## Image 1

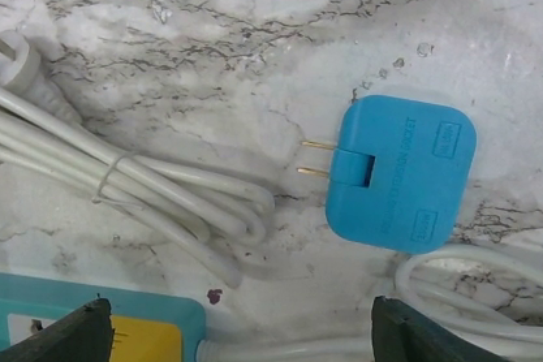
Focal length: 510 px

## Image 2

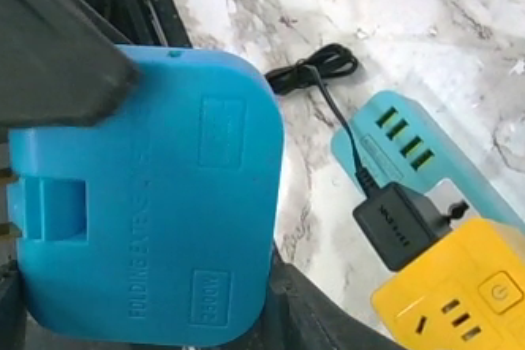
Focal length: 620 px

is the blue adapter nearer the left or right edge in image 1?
right
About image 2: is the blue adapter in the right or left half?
left
